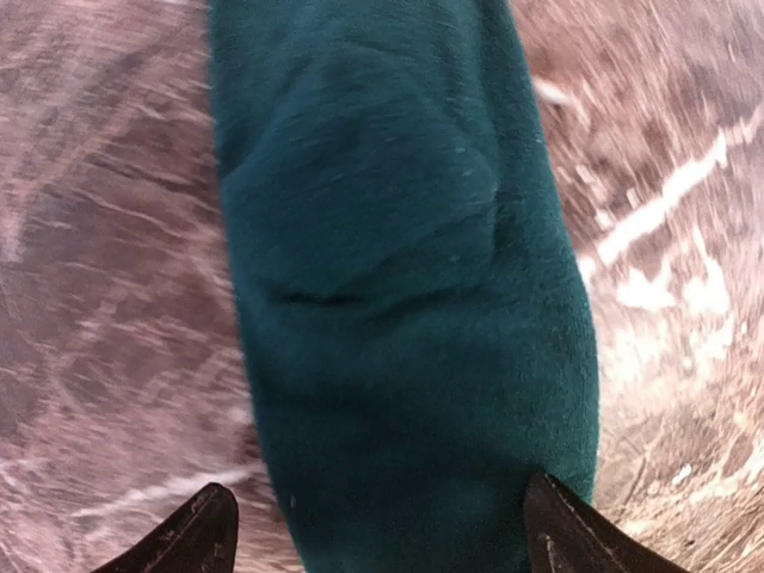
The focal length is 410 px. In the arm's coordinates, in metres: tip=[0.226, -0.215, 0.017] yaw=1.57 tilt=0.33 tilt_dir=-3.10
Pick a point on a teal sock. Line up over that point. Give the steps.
Teal sock: at (418, 331)
Spot straight below the gripper: (380, 490)
Gap right in the picture ≈ 0.009 m
Gap up in the picture ≈ 0.042 m
Picture right, in the arm's axes = (cos(yaw), sin(yaw)) = (cos(1.57), sin(1.57)) = (0.001, 1.000)
Picture up, in the arm's axes = (-sin(yaw), cos(yaw)) = (-1.000, 0.001)
Move = gap right × picture right + gap up × picture up = 0.009 × (0.001, 1.000) + 0.042 × (-1.000, 0.001) = (-0.042, 0.009) m
Target = tip + move = (0.226, -0.215) + (-0.042, 0.009) = (0.184, -0.206) m
Distance to move = √((-0.042)² + 0.009²) = 0.043 m
Lined up before the move (within 0.02 m)? 0.043 ≥ 0.02, so no
